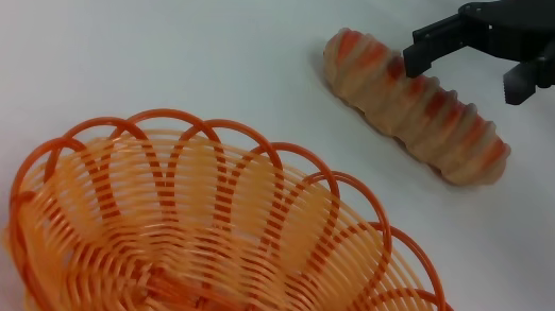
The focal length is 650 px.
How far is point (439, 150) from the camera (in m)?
0.401
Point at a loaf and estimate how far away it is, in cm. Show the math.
Location: (416, 107)
Edges: (326, 46), (502, 172)
Span in the image = sqrt((502 - 326)^2 + (172 - 46)^2) = 216 px
Physical span ≈ 13.7 cm
Depth = focal length * physical span / span in the image = 650 * 13.7 / 216 = 41.2 cm
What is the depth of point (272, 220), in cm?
28.3
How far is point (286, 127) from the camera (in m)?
0.382
